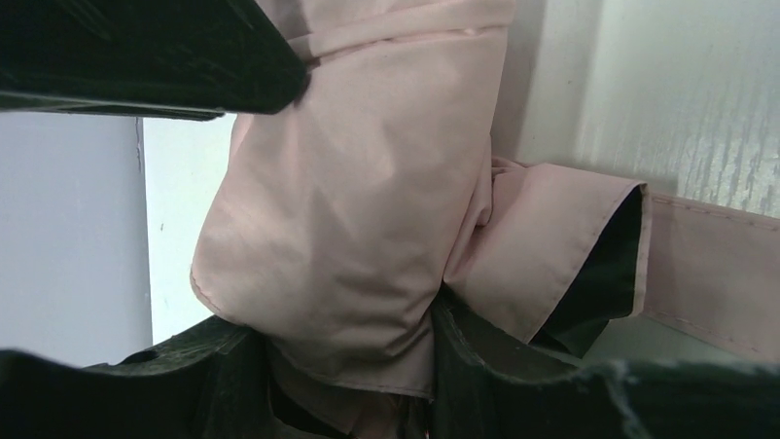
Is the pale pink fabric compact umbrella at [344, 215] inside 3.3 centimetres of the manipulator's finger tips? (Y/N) N
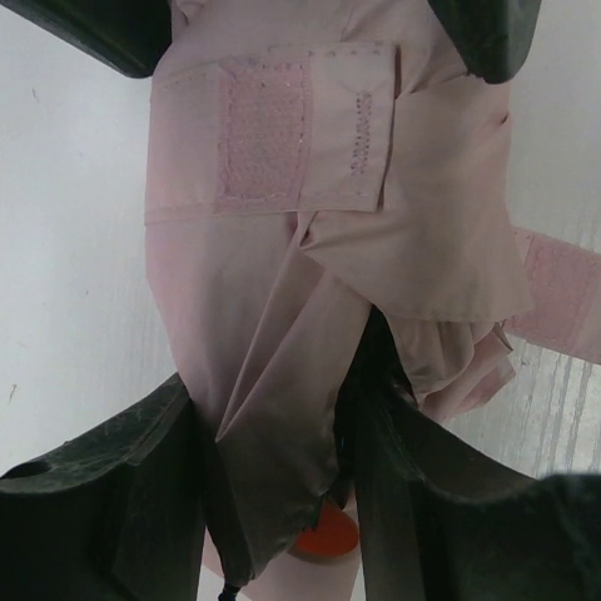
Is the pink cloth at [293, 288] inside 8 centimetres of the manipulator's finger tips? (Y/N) Y
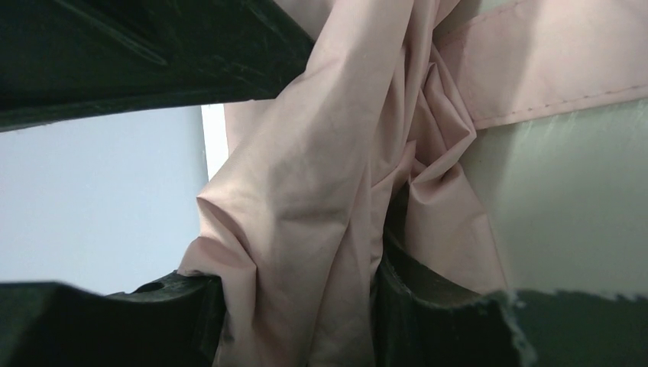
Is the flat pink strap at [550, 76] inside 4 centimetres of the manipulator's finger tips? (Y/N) N
